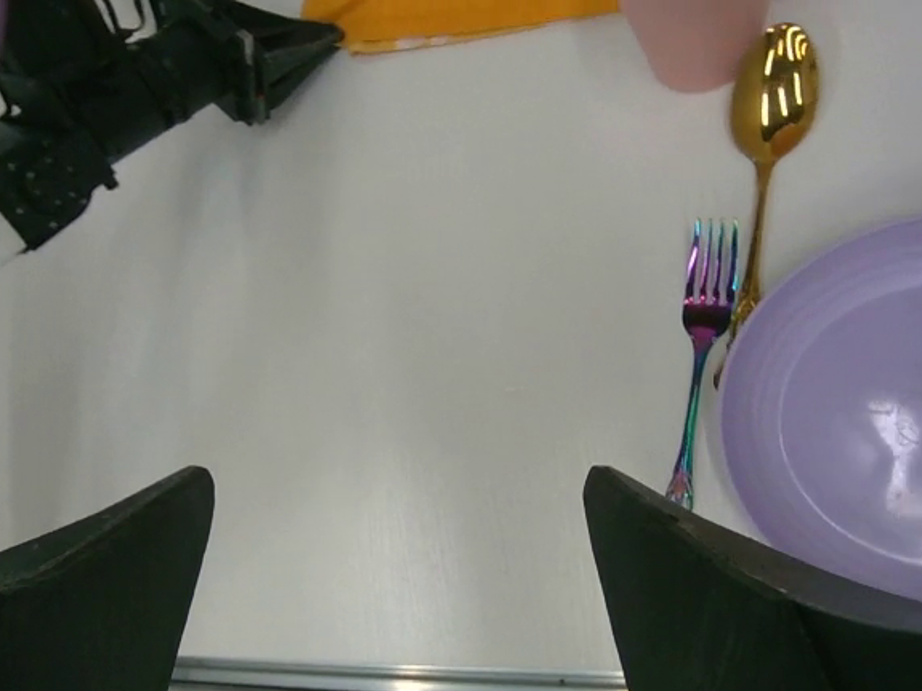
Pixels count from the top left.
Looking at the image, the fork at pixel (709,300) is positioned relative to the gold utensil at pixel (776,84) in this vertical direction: down.
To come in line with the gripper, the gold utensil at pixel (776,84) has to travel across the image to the left.
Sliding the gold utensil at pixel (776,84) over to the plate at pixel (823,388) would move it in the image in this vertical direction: down.
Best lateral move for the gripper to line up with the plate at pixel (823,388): right.
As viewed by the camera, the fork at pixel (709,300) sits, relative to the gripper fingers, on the right.
